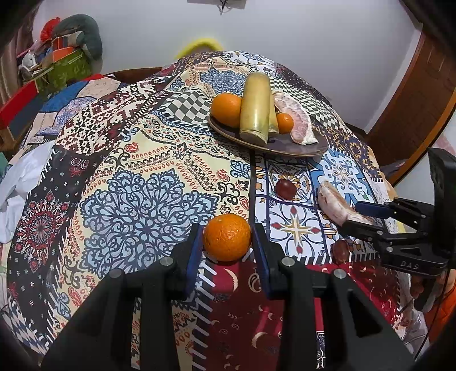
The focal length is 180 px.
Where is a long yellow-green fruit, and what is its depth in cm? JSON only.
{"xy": [254, 128], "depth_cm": 19.2}
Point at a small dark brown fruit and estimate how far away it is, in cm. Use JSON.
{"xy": [285, 188], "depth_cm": 19.6}
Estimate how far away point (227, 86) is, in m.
0.36
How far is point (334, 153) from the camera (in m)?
0.26
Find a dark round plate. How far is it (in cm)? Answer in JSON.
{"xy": [281, 144], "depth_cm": 24.6}
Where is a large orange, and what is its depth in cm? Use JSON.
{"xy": [227, 237], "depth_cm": 11.3}
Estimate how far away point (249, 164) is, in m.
0.21
